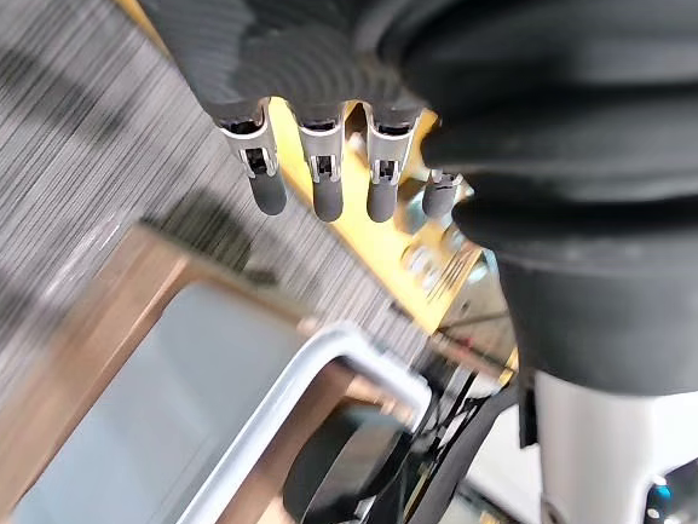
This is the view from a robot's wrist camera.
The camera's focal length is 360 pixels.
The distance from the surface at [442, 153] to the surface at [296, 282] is 97.0 cm.
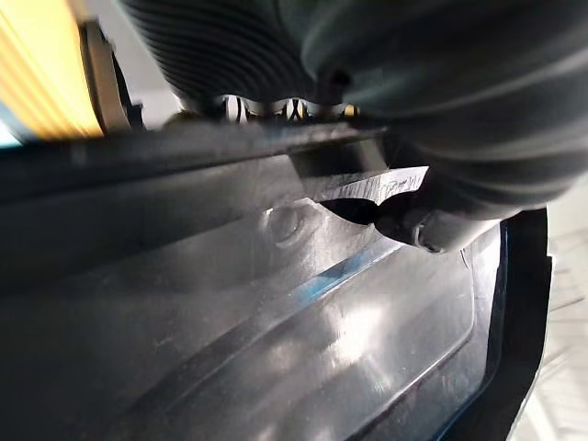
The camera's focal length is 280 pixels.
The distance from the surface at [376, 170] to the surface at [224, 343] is 11.6 cm.
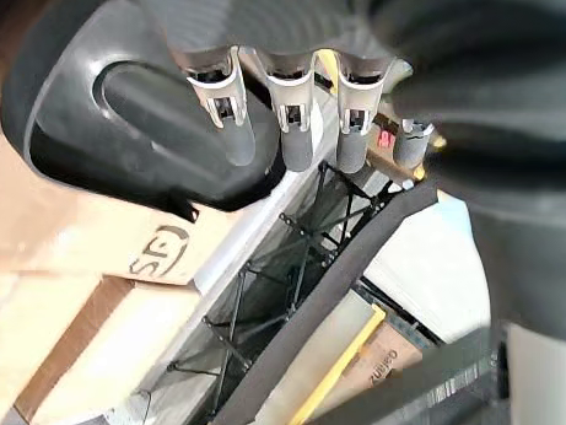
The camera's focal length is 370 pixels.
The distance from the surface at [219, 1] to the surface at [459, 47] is 4.9 cm.
